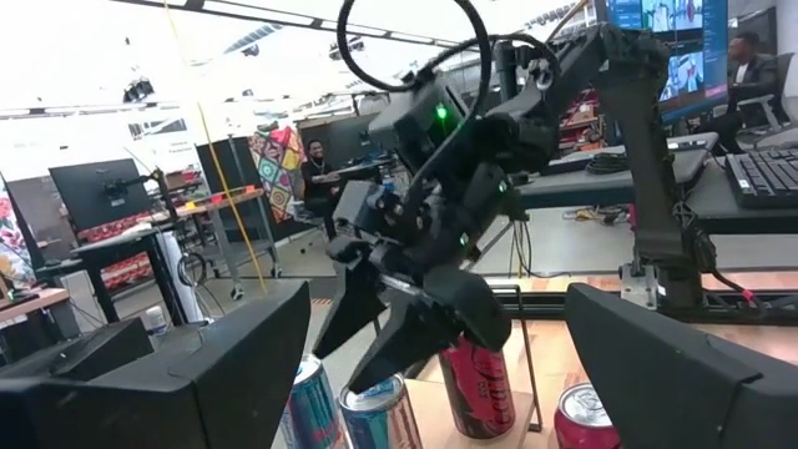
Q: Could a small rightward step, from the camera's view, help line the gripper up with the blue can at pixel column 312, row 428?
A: no
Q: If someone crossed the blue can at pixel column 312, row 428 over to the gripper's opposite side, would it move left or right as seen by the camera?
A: right
